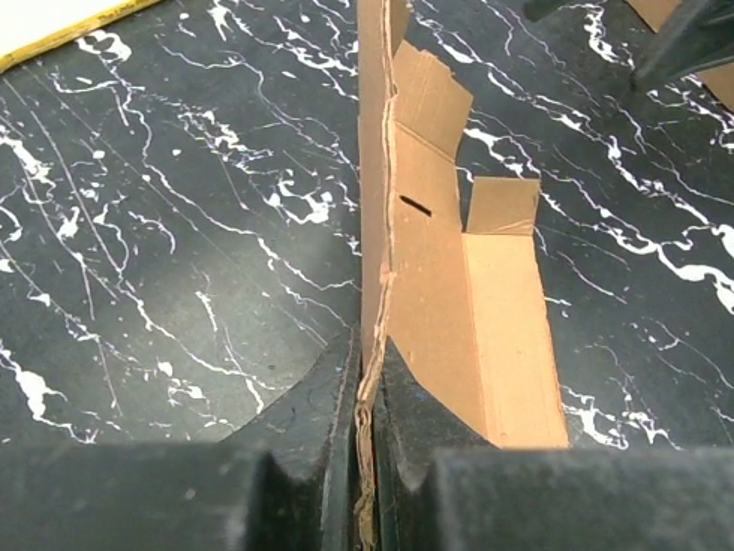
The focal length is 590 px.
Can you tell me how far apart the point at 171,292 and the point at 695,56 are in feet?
0.978

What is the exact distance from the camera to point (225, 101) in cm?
40.9

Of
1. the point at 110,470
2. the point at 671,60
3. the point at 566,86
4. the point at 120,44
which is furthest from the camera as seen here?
the point at 566,86

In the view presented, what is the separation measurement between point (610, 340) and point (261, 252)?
0.734 feet

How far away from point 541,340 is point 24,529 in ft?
1.143

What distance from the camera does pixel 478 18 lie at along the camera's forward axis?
0.475 m

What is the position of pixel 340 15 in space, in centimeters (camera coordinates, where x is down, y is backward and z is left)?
(-20.4, -45.8, 2.0)

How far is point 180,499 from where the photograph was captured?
32mm

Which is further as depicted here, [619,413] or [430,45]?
[430,45]

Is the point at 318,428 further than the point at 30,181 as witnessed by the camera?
No

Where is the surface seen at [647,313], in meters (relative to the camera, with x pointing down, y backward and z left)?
(0.025, -0.376, -0.181)

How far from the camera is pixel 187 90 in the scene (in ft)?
1.343

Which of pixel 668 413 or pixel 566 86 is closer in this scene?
pixel 668 413

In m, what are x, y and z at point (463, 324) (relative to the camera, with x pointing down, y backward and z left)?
(0.029, -0.352, -0.058)

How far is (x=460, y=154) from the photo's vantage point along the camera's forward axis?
41.2 centimetres

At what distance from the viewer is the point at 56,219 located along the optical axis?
0.356 metres

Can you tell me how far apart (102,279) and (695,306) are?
0.374 m

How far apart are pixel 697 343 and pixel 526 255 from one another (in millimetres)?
122

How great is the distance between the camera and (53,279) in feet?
1.114

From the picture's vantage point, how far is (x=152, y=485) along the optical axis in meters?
0.032

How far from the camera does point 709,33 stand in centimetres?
25.7

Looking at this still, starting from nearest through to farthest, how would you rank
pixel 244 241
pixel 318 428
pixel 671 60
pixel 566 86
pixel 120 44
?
pixel 318 428 < pixel 671 60 < pixel 244 241 < pixel 120 44 < pixel 566 86

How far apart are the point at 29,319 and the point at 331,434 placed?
306 millimetres
